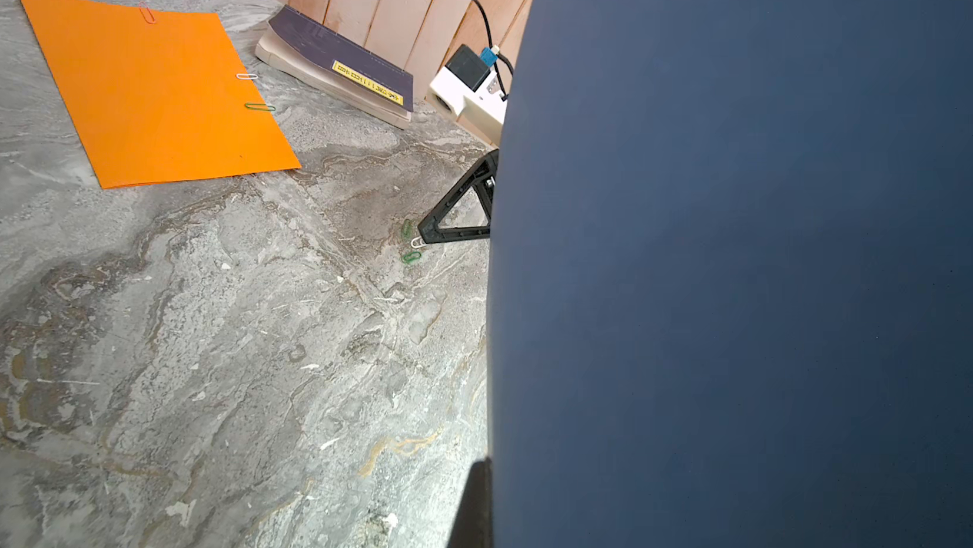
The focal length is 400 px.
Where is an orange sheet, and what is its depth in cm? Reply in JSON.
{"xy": [150, 83], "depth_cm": 35.5}
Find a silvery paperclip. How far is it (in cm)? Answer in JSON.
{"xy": [246, 77], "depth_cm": 41.9}
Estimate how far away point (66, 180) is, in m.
0.278
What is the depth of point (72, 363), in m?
0.228
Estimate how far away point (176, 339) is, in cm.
26.2
